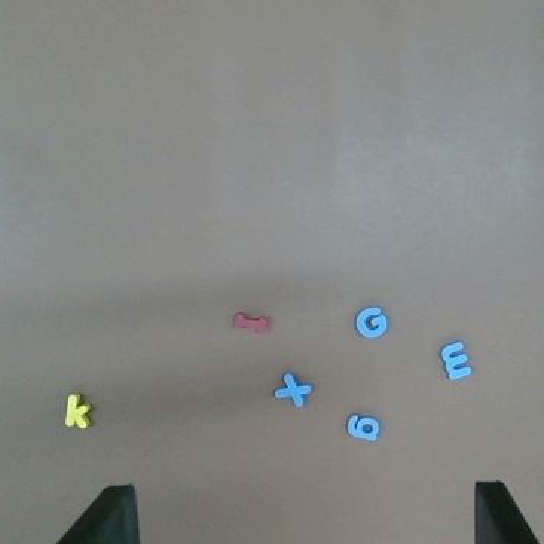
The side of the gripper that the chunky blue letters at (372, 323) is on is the right.
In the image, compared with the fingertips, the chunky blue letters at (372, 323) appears higher.
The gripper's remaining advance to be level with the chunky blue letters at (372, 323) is 0.435 m.
